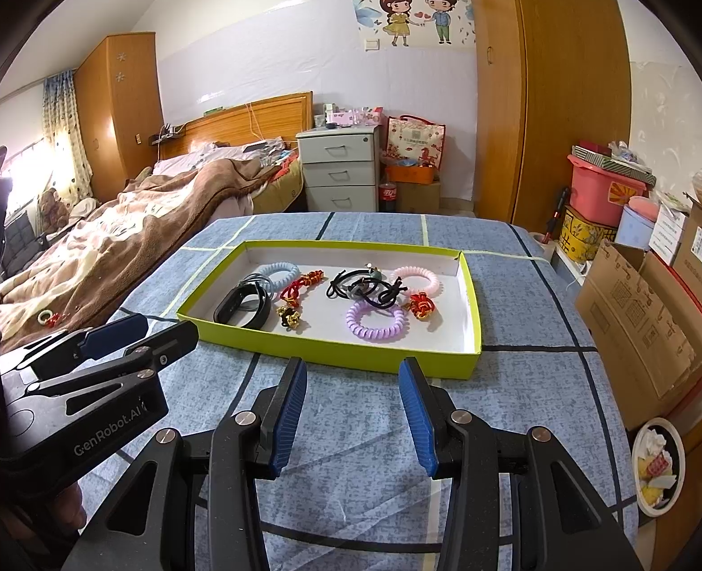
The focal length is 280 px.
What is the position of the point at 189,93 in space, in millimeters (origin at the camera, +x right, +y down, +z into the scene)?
(-1314, -1587, 1562)

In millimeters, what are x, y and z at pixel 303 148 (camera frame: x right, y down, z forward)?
(-247, -711, 1291)

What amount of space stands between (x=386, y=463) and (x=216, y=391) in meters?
0.15

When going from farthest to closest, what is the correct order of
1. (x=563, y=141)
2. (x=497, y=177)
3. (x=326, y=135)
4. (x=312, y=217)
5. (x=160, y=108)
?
(x=160, y=108)
(x=326, y=135)
(x=497, y=177)
(x=563, y=141)
(x=312, y=217)

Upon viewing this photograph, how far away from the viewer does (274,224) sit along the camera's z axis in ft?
1.52

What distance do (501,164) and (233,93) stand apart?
1857 mm

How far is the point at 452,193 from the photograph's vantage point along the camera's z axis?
173.5cm

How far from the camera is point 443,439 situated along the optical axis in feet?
0.22

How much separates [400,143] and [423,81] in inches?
18.68

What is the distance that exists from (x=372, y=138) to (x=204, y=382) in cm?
130.8

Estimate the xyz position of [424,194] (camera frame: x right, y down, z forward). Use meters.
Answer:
(0.445, -0.553, 1.578)

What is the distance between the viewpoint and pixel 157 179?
1.46 metres

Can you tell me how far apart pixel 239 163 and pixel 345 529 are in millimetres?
1522

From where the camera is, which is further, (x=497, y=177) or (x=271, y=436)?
(x=497, y=177)

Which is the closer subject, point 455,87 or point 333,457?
point 333,457

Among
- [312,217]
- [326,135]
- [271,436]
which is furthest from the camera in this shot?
[326,135]

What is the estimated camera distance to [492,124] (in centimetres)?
107.4

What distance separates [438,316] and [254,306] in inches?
7.51

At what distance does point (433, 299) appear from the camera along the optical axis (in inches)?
10.93

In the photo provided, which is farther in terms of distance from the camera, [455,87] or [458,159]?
[458,159]

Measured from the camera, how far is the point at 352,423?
18.0cm

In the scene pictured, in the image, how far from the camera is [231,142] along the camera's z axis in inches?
66.54

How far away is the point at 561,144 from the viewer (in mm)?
711
